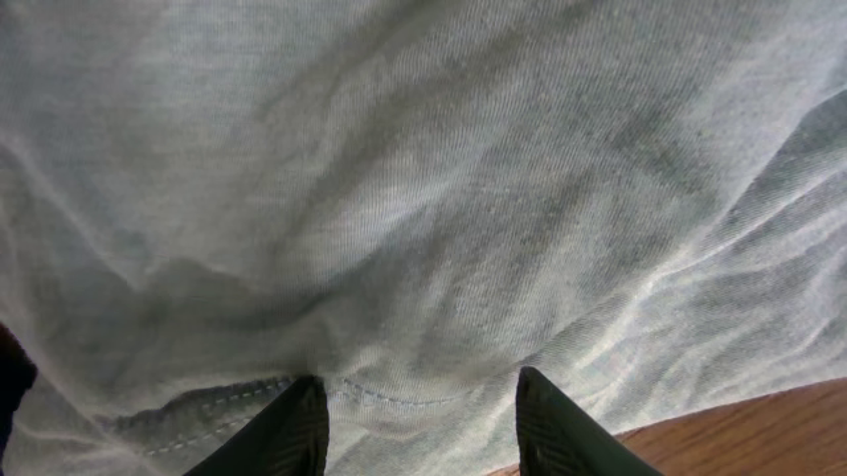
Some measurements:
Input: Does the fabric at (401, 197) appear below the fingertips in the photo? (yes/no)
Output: No
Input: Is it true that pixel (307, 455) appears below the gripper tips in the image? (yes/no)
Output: Yes
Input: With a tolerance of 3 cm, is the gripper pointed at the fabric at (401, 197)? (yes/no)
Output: No
